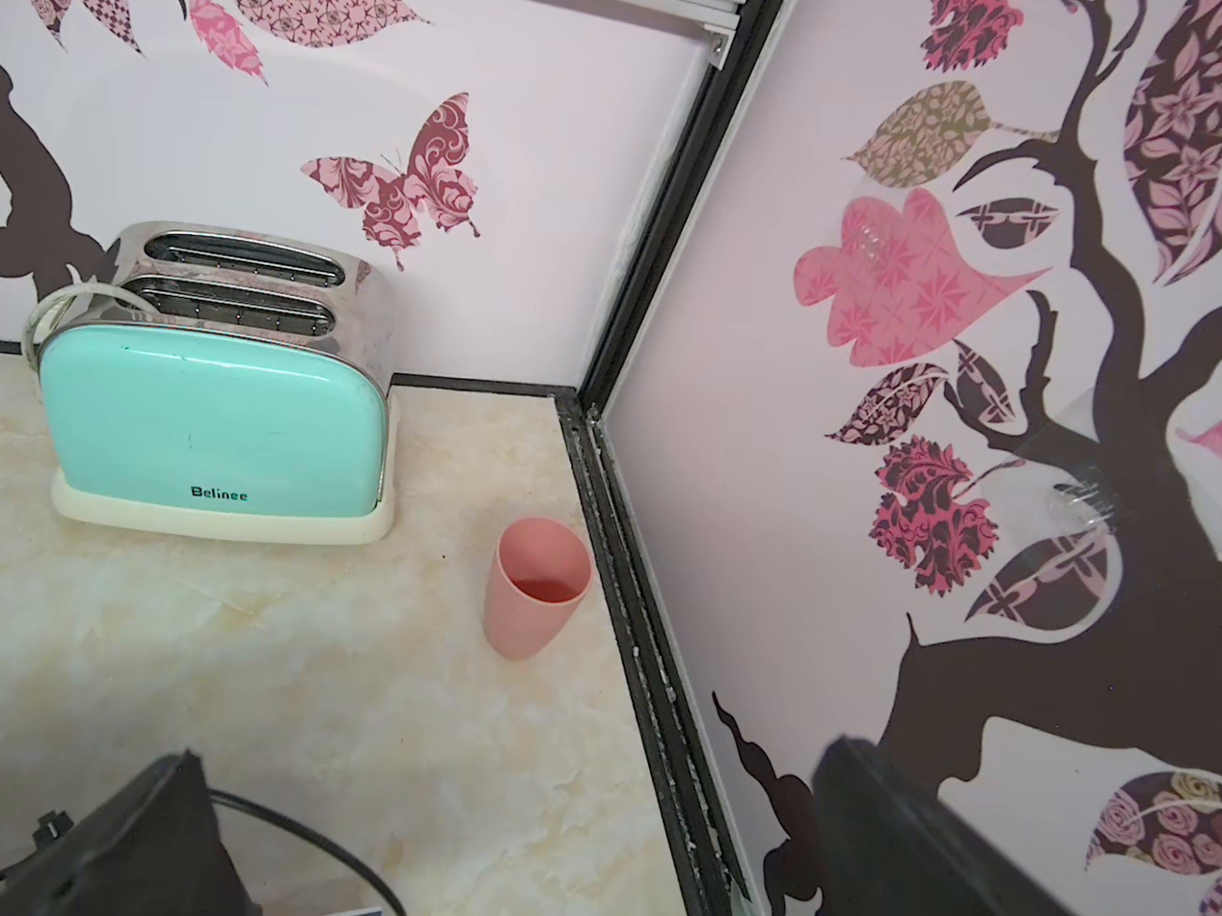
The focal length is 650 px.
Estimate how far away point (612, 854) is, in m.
0.474
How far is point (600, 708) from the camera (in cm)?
54.7
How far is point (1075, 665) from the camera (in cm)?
30.9
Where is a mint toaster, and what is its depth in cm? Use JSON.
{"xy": [213, 377], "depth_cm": 45.9}
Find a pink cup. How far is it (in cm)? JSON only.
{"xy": [541, 574], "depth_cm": 54.1}
